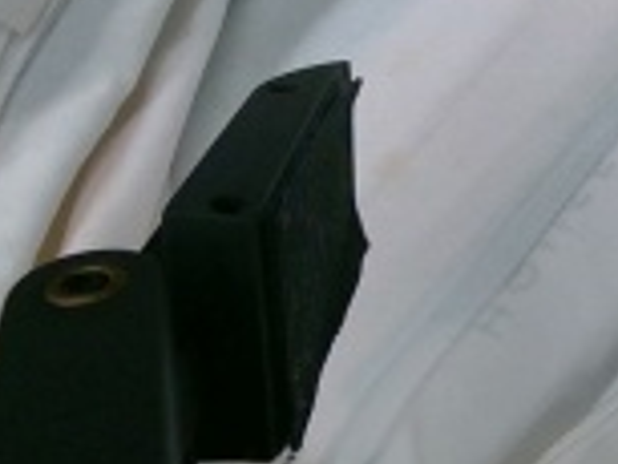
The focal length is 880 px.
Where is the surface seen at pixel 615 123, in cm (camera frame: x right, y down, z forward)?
(7.6, -2.7, 20.9)

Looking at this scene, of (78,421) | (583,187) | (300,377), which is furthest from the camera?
(583,187)

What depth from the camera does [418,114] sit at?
247 mm

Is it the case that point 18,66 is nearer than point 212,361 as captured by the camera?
No

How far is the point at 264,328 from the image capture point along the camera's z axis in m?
0.083

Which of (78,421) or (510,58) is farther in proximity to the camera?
(510,58)

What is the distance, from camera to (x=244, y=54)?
0.275 meters

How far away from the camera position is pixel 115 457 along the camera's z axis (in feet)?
0.204

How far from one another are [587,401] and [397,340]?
0.189 feet

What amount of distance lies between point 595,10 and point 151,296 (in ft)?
0.633

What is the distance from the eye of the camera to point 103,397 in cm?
6.8

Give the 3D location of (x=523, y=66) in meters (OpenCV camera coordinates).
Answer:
(0.060, -0.046, 0.237)

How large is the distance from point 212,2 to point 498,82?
0.086m

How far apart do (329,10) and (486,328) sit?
0.124m

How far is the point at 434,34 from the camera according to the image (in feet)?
0.828

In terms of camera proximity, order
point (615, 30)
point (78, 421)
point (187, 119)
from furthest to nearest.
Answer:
point (187, 119), point (615, 30), point (78, 421)

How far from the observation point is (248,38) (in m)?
0.277

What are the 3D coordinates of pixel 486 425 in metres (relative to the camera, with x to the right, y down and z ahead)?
(0.037, 0.040, 0.184)

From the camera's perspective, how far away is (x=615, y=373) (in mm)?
187

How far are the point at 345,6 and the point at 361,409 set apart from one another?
12.2cm

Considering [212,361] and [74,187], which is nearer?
[212,361]

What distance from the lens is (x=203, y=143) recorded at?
0.271m
